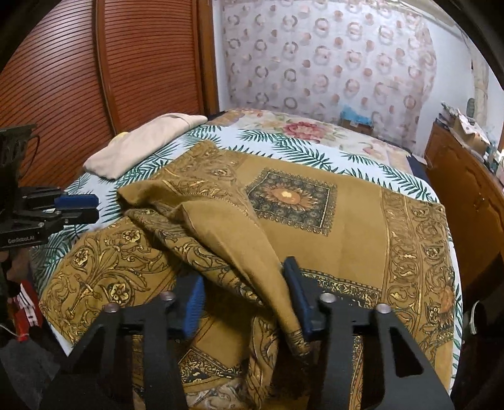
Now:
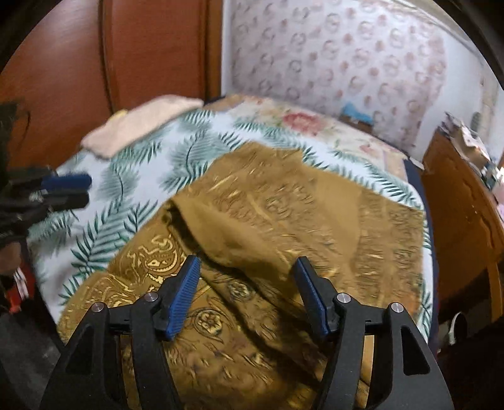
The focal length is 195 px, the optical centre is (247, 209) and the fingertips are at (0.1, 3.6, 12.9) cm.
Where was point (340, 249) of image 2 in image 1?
[375, 254]
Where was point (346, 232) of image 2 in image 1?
[377, 235]
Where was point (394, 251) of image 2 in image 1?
[424, 248]
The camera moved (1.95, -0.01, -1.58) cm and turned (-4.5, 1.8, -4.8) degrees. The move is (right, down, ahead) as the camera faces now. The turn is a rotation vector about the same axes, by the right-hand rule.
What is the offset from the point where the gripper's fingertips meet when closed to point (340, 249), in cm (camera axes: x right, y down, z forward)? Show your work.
In image 1: (375, 254)
Lens distortion: too large to triangulate
Estimated depth ≈ 17.4 cm
Right of the camera ≈ 9.3 cm
Down from the camera ≈ 4.0 cm
Offset = (right, down, depth) - fingertips = (9.3, 4.0, 17.4) - (0.1, 3.6, 12.9) = (9.2, 0.4, 4.5) cm
Between the fingers? no
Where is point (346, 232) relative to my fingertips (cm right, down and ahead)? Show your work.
In image 1: (377, 235)
Lens distortion: too large to triangulate
Estimated depth ≈ 19.1 cm
Right of the camera ≈ 10.9 cm
Down from the camera ≈ 2.6 cm
Offset = (right, down, depth) - fingertips = (10.9, 2.6, 19.1) - (0.1, 3.6, 12.9) = (10.8, -1.0, 6.2) cm
Between the fingers? no
